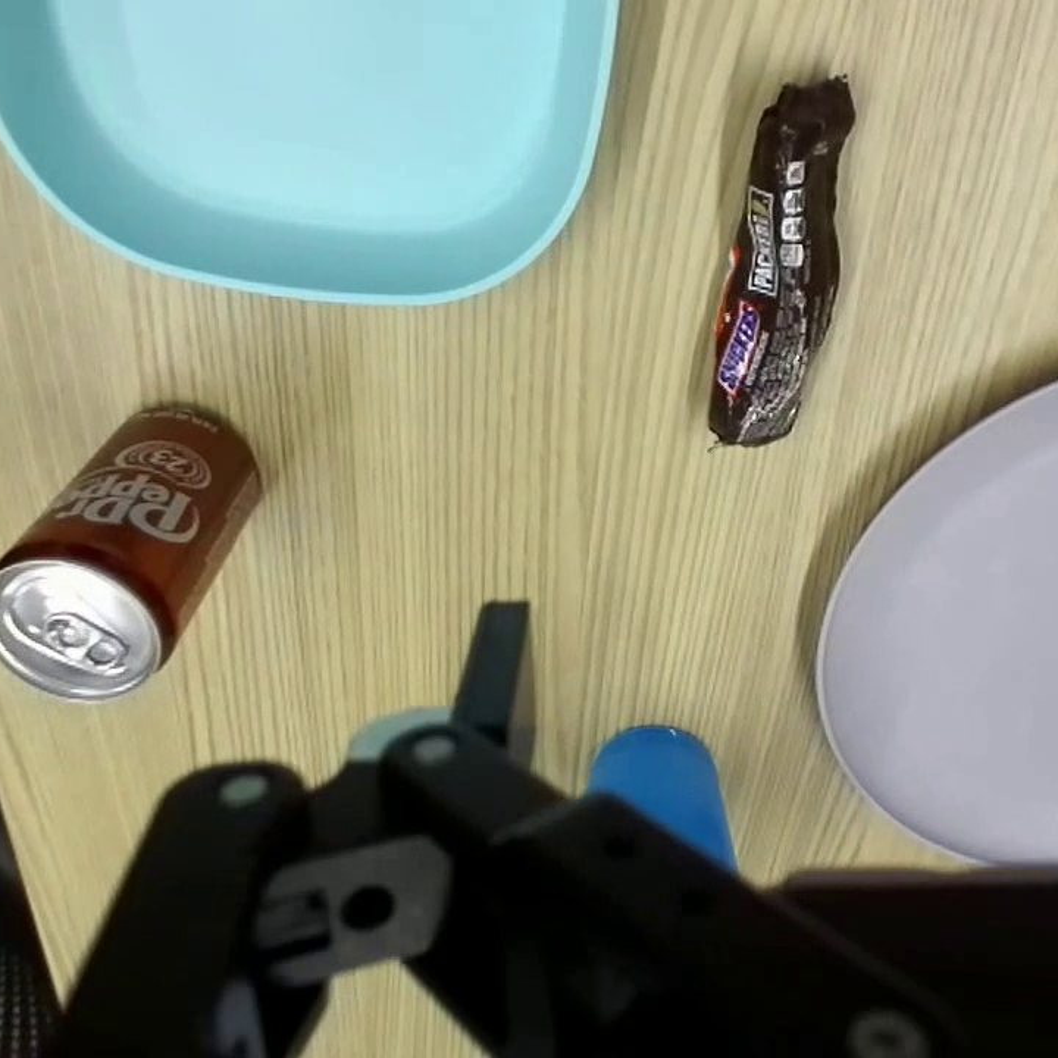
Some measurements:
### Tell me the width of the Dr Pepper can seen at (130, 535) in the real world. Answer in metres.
Something like 0.056 m.

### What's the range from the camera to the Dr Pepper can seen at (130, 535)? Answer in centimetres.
33.1 cm, roughly.

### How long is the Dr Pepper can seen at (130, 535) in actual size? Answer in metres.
close to 0.112 m

